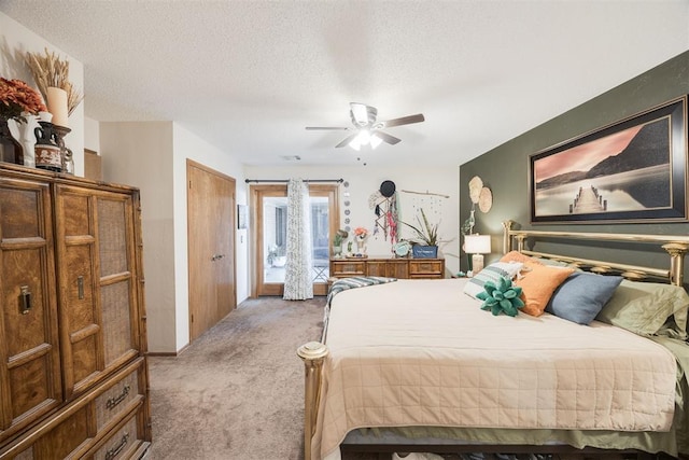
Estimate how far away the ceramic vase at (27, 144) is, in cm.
145.4
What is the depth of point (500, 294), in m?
1.97
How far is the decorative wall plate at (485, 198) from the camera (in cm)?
392.2
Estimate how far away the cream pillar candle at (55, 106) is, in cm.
144.5
